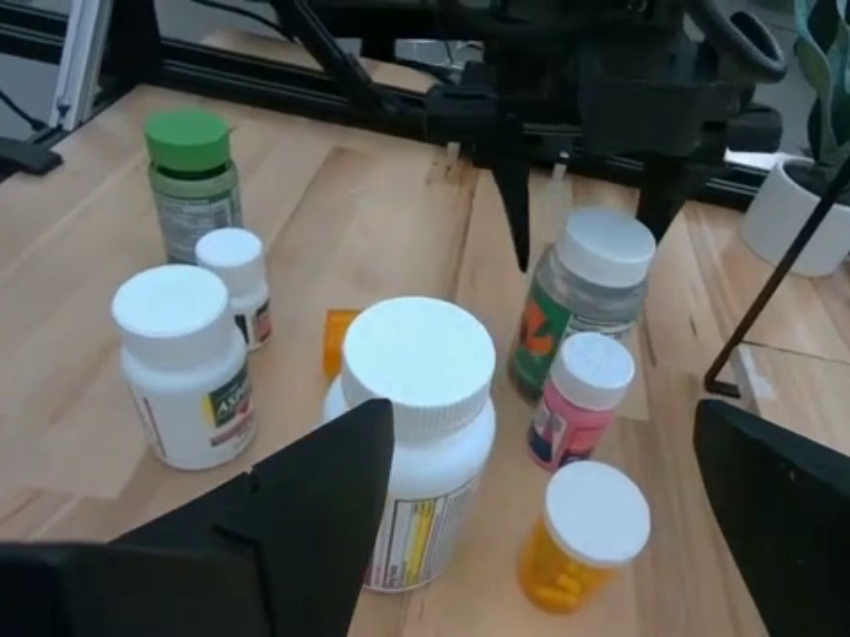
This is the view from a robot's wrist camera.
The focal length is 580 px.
<question>How wide must the gripper open to fit around the cap near (597, 512)?</question>
<answer>It's about 0.044 metres across.</answer>
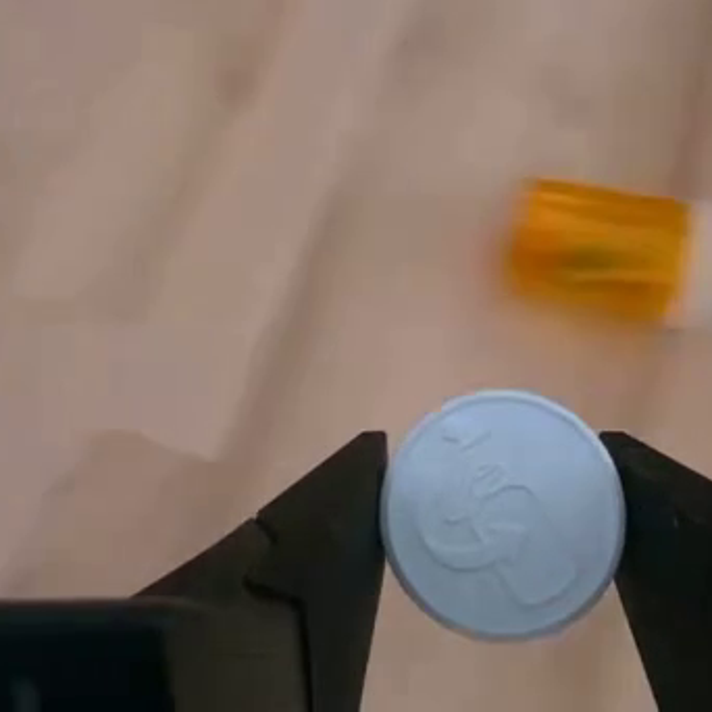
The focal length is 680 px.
<question>How wide must the gripper open to fit around the white cap near (504, 511)?</question>
<answer>It's about 0.033 metres across.</answer>
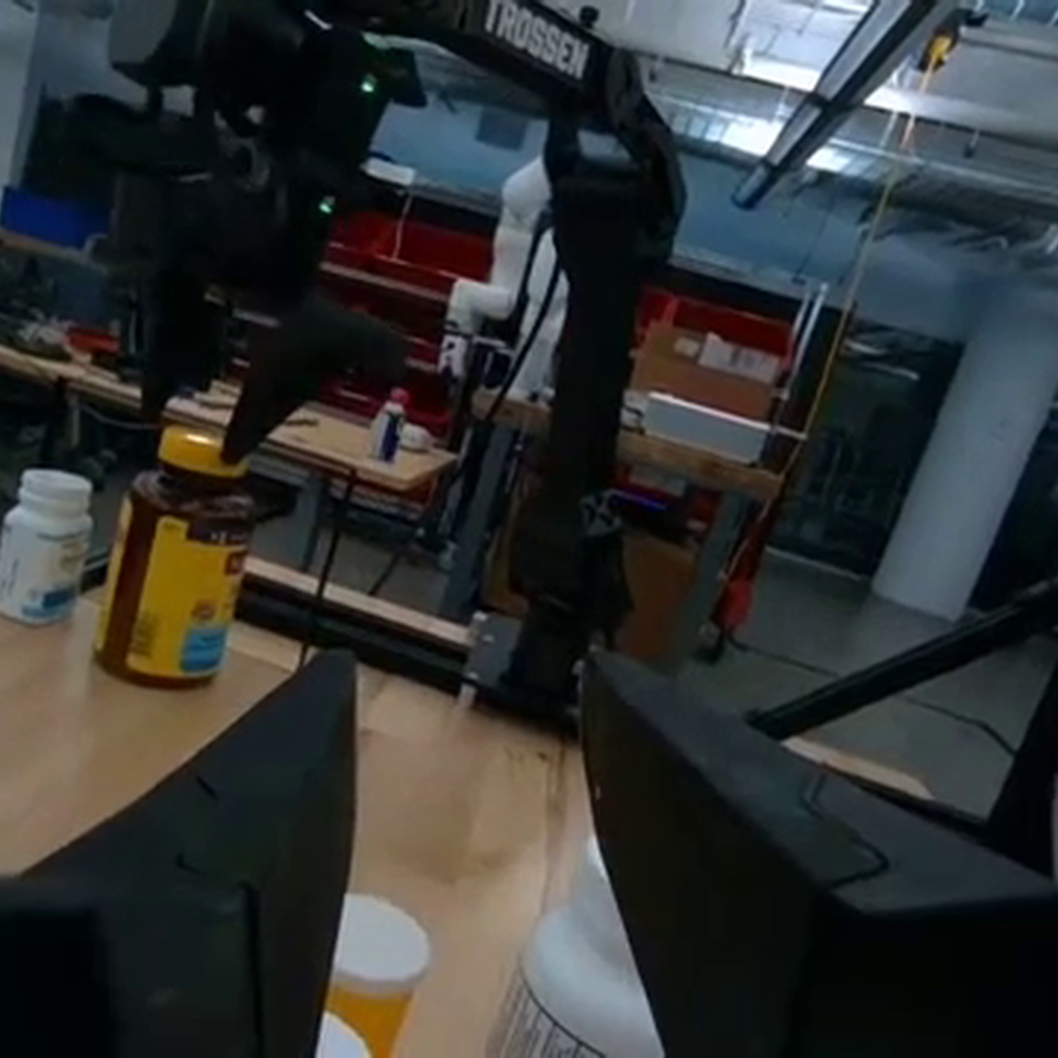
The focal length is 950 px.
<question>How wide must the gripper open to fit around the small white bottle near (48, 524)?</question>
<answer>It's about 0.050 metres across.</answer>
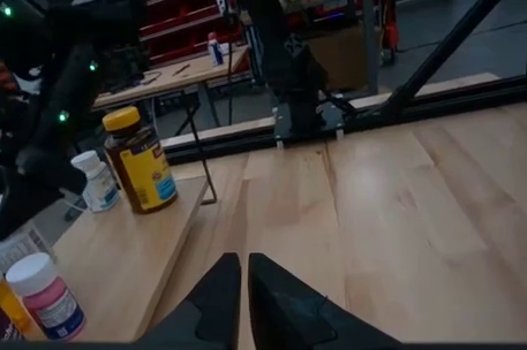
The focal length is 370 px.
<question>How wide must the gripper open to fit around the orange medicine bottle near (134, 149)?</question>
<answer>It's about 0.066 metres across.</answer>
